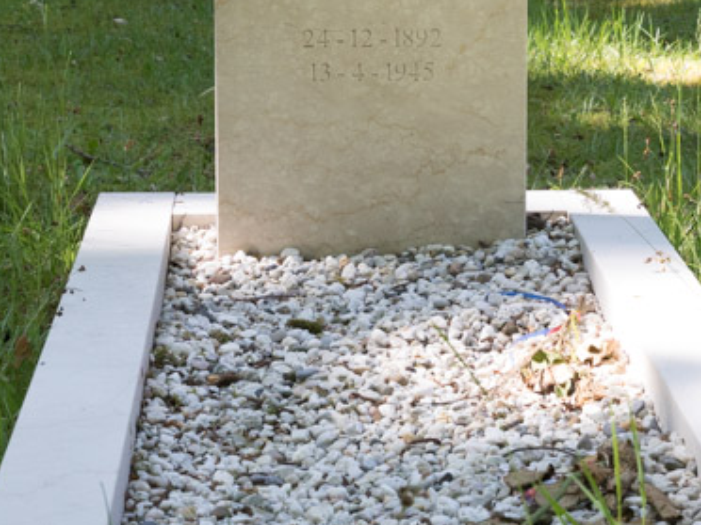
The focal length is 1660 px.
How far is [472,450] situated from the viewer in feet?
10.5

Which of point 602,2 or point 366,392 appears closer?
point 366,392

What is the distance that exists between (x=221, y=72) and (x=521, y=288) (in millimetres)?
939

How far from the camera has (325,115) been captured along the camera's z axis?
4.29 meters

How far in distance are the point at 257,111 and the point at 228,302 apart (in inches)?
20.8

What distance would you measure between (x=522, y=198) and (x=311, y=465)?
1.43 metres

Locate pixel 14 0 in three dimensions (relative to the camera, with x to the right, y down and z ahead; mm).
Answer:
(-1492, -1162, 7302)

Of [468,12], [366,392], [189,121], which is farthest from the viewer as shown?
[189,121]

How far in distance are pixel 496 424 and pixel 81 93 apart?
303cm

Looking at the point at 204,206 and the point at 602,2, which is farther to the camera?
the point at 602,2

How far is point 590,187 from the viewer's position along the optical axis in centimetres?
497

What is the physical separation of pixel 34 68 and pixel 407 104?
7.99 feet

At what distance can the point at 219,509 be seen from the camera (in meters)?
2.98

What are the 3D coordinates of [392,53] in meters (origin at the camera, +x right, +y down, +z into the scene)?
(0.11, -0.54, 4.23)

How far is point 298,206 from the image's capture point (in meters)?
4.37

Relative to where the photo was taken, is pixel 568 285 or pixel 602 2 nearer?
pixel 568 285

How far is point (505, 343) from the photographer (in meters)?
3.70

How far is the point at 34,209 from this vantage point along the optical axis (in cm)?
454

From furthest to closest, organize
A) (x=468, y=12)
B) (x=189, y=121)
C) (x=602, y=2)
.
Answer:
(x=602, y=2) > (x=189, y=121) > (x=468, y=12)

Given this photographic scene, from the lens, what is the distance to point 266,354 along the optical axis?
371 centimetres

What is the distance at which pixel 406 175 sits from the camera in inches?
171

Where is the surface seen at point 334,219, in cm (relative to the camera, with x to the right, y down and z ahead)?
(-4, -12, 440)

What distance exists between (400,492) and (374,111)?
150cm
